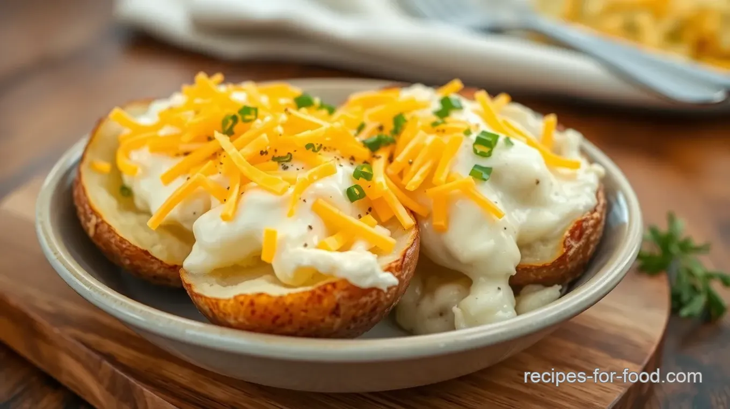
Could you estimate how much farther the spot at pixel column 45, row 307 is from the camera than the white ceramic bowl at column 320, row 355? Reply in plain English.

The additional distance from the camera to the spot at pixel column 45, row 307, beyond the white ceramic bowl at column 320, row 355, is 9.6 cm.

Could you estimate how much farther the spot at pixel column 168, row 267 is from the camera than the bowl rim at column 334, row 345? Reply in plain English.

The additional distance from the camera to the spot at pixel column 168, row 267, beyond the bowl rim at column 334, row 345, is 6.4 cm.

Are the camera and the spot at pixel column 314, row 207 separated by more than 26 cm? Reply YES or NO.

YES

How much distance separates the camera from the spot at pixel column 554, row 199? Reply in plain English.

From the lens, the spot at pixel column 554, row 199 is about 41.9 cm away.

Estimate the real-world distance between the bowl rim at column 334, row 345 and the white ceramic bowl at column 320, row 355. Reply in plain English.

The 3D distance between the bowl rim at column 334, row 345 and the white ceramic bowl at column 320, row 355 comes to 0.6 cm.

